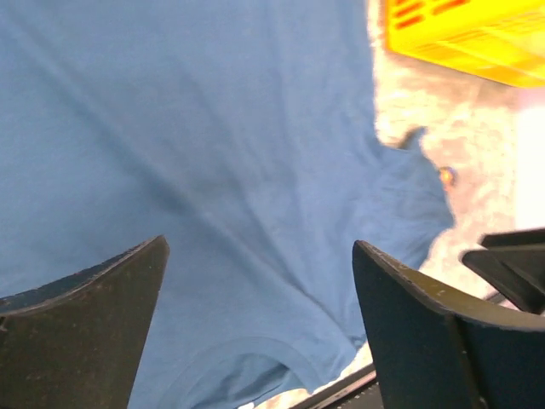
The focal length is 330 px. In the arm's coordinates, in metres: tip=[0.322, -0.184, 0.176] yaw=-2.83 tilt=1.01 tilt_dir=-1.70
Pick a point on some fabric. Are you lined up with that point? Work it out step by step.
Fabric: pixel (209, 125)
Where the gripper would land if lowered straight down: (161, 226)
Offset right in the image ≈ 0.039 m
Offset up in the image ≈ 0.088 m
Image right, in the arm's axes = (cos(yaw), sin(yaw)) = (cos(-2.83), sin(-2.83)) = (-0.952, -0.307)
Image up, in the arm's axes = (-sin(yaw), cos(yaw)) = (0.307, -0.952)
Move = offset right × image right + offset up × image up = 0.039 × (-0.952, -0.307) + 0.088 × (0.307, -0.952) = (-0.010, -0.096) m
Target = tip + move = (0.322, -0.184) + (-0.010, -0.096) = (0.312, -0.280) m
Distance to move = √((-0.010)² + (-0.096)²) = 0.097 m
Lined up (within 0.02 m)? 0.097 ≥ 0.02, so no
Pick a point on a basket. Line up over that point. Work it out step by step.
Basket: pixel (487, 38)
Where the gripper would land if lowered straight down: (161, 226)
Offset right in the image ≈ 0.316 m
Offset up in the image ≈ 0.202 m
Image right, in the arm's axes = (cos(yaw), sin(yaw)) = (cos(-2.83), sin(-2.83)) = (-0.952, -0.307)
Image up, in the arm's axes = (-sin(yaw), cos(yaw)) = (0.307, -0.952)
Move = offset right × image right + offset up × image up = 0.316 × (-0.952, -0.307) + 0.202 × (0.307, -0.952) = (-0.239, -0.289) m
Target = tip + move = (0.322, -0.184) + (-0.239, -0.289) = (0.083, -0.473) m
Distance to move = √((-0.239)² + (-0.289)²) = 0.375 m
Lined up already (within 0.02 m)? 0.375 ≥ 0.02, so no
